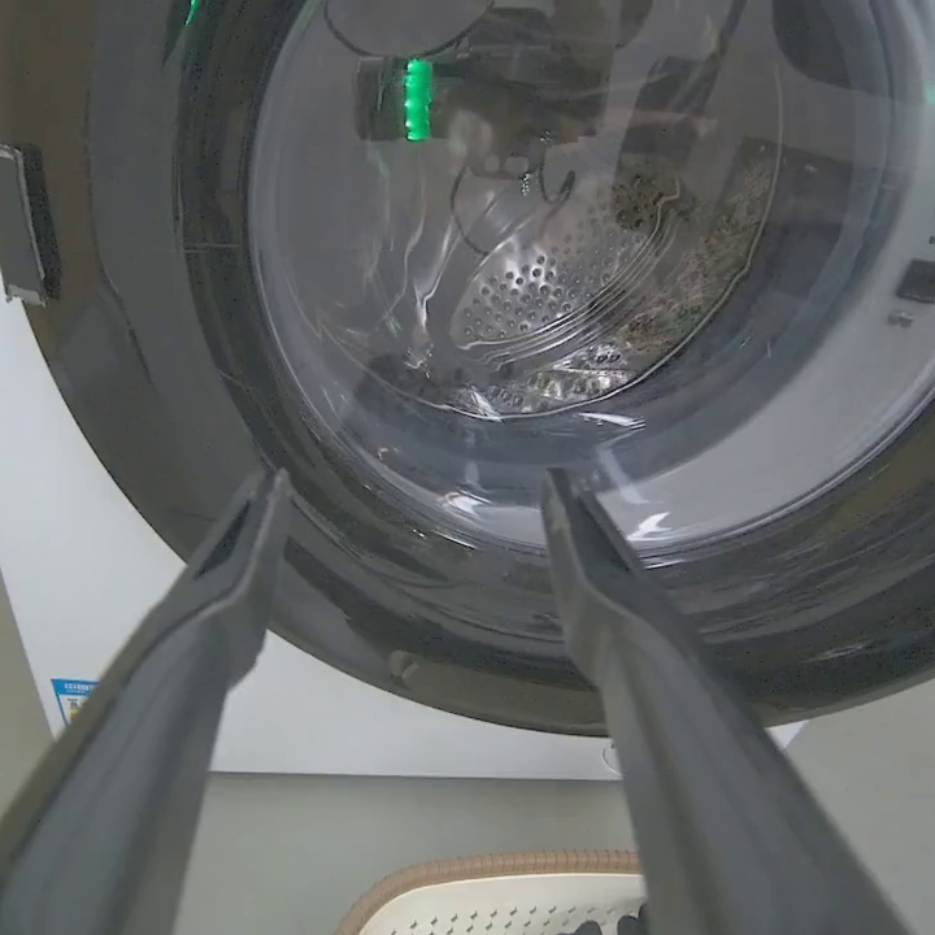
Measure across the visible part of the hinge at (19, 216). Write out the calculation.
Actual size ≈ 6.1 cm
Edge pixels: (6, 145), (36, 306)
Size in pixels = √((36 - 6)² + (306 - 145)²) = 164 px
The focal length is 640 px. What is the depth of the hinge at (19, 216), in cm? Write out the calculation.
Distance from the camera = focal length · actual size / size in pixels = 640 · 6.1 / 164 = 23.8 cm
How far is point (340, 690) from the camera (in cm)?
46.3
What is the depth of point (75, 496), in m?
0.362
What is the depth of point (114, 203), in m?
0.257
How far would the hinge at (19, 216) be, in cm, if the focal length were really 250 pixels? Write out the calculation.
Distance from the camera = focal length · actual size / size in pixels = 250 · 6.1 / 164 = 9.3 cm
